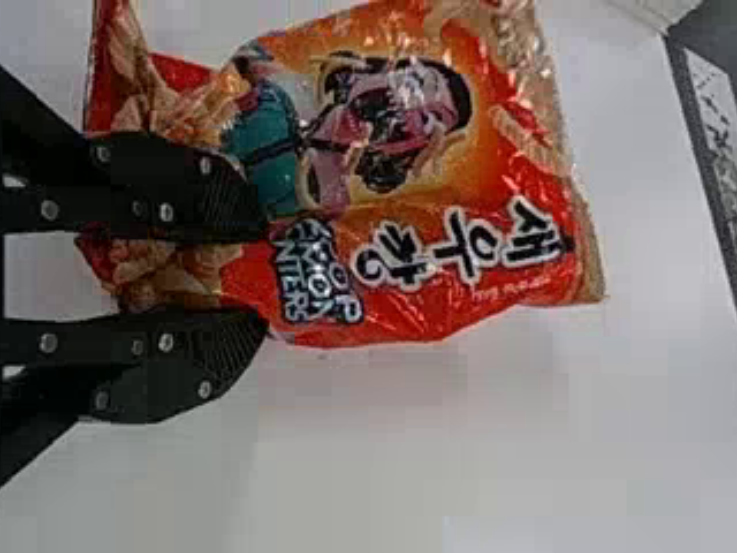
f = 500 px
in the picture how much farther away the spot at pixel [692, 107] is than the spot at pixel [669, 399]
(in inches) Number only.
70.8
hey which is further back, the spot at pixel [655, 429] or the spot at pixel [694, 127]
spot at pixel [694, 127]
Estimate the distance from the camera to the spot at pixel [602, 167]. (in inches) Number only.
14.8
